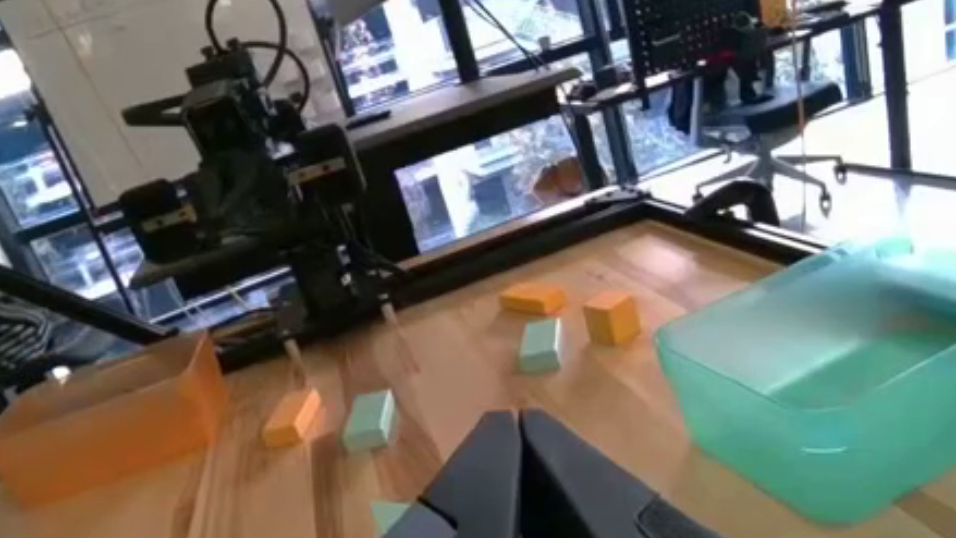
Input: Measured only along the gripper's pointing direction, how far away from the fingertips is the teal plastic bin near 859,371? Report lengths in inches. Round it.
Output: 11 in.
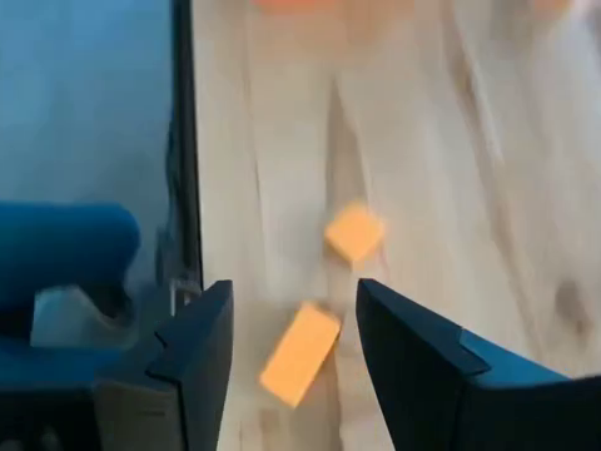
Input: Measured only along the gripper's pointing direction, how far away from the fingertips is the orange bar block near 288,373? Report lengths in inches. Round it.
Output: 5 in.
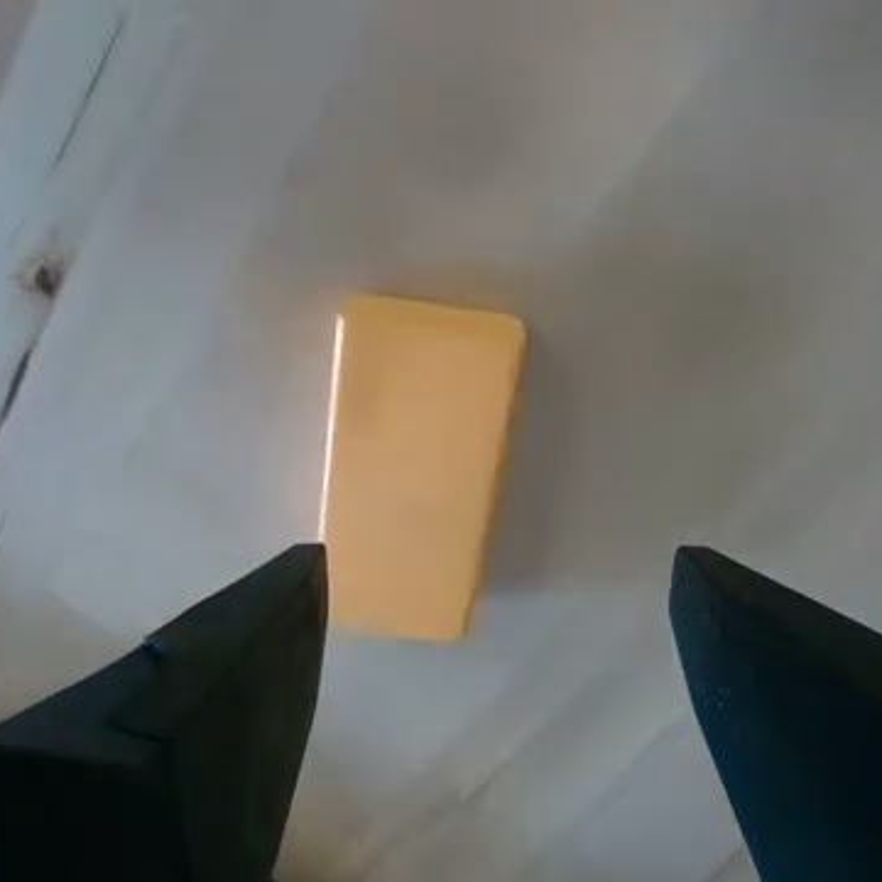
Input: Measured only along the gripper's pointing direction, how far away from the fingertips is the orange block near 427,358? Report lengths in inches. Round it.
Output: 1 in.
